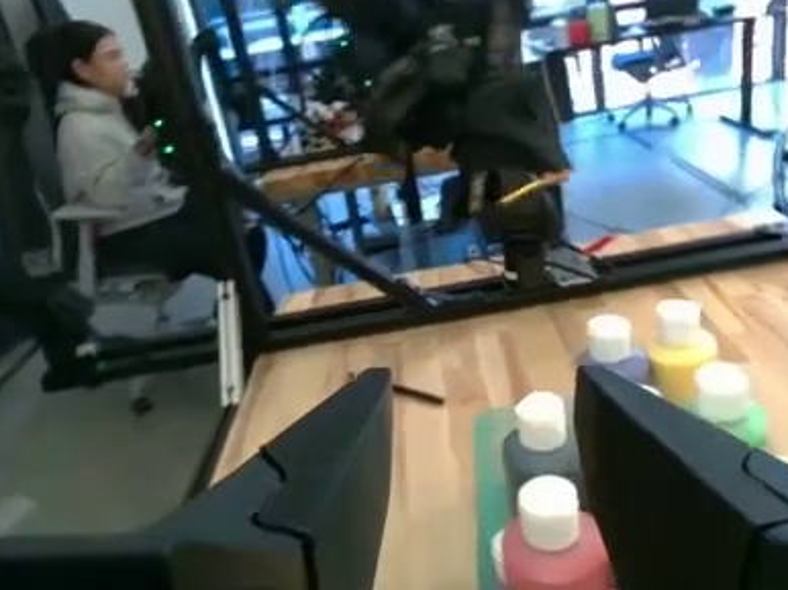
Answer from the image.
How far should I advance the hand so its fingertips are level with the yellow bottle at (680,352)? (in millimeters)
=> The approach-axis offset between the TCP and the yellow bottle at (680,352) is 300 millimeters.
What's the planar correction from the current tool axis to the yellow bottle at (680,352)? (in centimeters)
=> Aligning the claw with the yellow bottle at (680,352) in the gripper's frame takes 15.0 centimeters right and 13.9 centimeters down.
